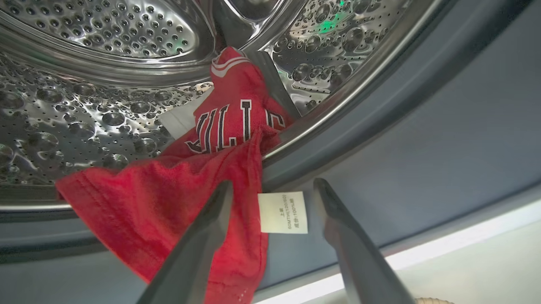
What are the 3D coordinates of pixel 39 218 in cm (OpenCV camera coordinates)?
(-13.4, 4.0, 11.4)

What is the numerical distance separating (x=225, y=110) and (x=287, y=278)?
160mm

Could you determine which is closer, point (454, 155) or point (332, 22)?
point (454, 155)

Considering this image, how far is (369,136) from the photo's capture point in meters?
0.11

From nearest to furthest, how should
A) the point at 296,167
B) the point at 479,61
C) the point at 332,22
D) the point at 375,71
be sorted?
the point at 479,61
the point at 375,71
the point at 296,167
the point at 332,22

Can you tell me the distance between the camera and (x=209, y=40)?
31.0 cm

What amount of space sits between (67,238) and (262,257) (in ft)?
0.37

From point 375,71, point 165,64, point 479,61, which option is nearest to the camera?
point 479,61

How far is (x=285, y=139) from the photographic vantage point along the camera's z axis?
147mm

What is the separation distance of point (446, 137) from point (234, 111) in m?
0.17

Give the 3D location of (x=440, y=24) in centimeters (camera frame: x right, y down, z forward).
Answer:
(7.1, -5.2, 8.1)

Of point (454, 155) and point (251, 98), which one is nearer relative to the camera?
point (454, 155)

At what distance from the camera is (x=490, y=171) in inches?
2.63

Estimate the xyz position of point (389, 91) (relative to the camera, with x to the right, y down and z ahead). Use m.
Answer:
(0.061, -0.029, 0.103)

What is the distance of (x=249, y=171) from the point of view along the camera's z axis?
0.14 meters

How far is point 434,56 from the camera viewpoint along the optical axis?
0.276 ft

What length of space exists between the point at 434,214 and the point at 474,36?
0.07m

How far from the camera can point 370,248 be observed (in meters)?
0.06

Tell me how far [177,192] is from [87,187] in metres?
0.06

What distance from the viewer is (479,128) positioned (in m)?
0.07

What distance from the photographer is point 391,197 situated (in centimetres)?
9.1

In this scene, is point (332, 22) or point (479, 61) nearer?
point (479, 61)

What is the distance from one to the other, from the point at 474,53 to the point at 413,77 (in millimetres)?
23
